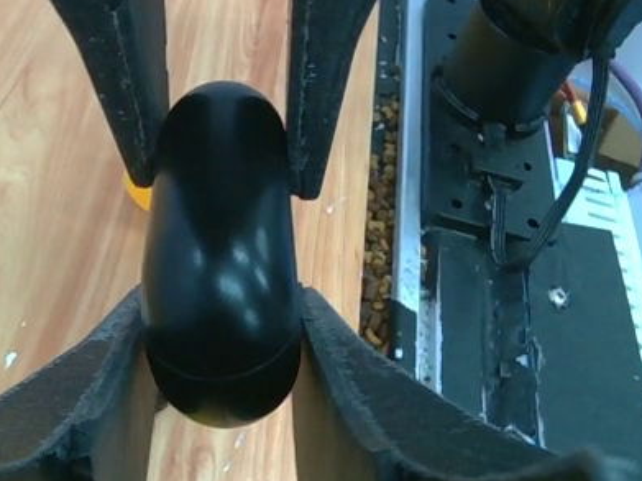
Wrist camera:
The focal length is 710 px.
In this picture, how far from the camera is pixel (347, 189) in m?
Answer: 0.366
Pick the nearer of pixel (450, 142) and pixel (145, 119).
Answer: pixel (145, 119)
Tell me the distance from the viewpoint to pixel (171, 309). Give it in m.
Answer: 0.099
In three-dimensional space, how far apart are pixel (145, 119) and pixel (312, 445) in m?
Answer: 0.062
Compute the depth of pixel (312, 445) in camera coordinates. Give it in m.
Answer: 0.121
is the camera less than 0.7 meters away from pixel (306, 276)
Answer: yes
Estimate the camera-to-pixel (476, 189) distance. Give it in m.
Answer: 0.380
